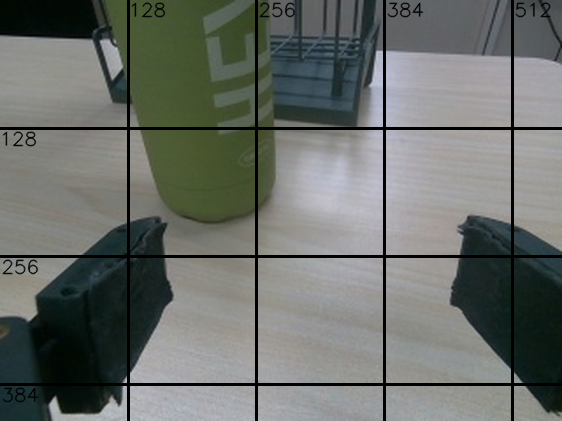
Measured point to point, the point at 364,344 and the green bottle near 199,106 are 121 mm apart.
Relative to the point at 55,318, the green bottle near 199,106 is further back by 105 mm.
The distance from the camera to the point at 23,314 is 163 mm.
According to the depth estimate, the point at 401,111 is 321 mm from the camera.
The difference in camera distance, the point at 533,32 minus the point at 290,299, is 1168 mm.
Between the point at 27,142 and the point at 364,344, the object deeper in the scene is the point at 27,142.
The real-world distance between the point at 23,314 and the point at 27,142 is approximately 184 mm.
